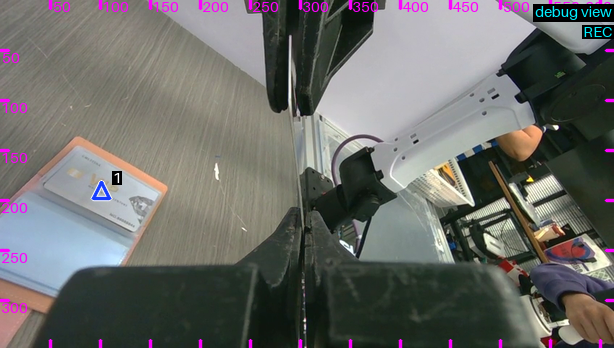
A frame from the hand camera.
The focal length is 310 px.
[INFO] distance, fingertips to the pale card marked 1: 9.9 inches.
